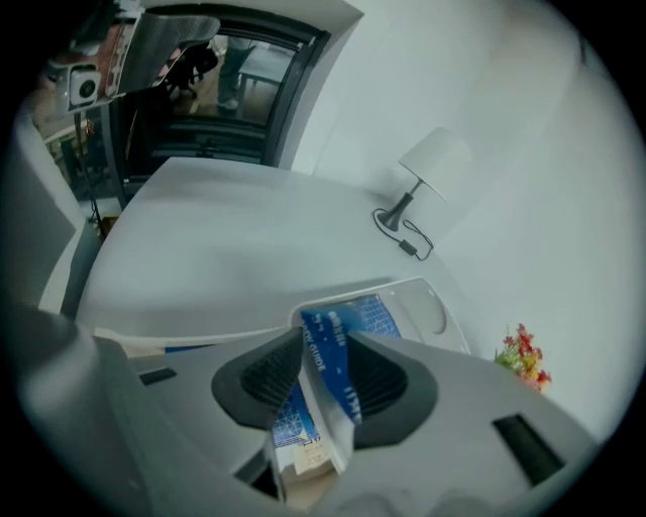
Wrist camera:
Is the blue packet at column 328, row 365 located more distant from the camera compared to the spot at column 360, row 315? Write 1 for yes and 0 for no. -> 0
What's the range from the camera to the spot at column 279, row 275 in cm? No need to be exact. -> The spot at column 279, row 275 sits about 24 centimeters away.
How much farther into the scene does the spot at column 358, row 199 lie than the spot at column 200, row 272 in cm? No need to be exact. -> The spot at column 358, row 199 is farther by 40 centimeters.
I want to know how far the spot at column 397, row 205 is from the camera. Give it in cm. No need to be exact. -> Estimated at 50 centimeters.
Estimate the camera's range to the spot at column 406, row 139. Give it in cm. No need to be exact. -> It's 54 centimeters away.
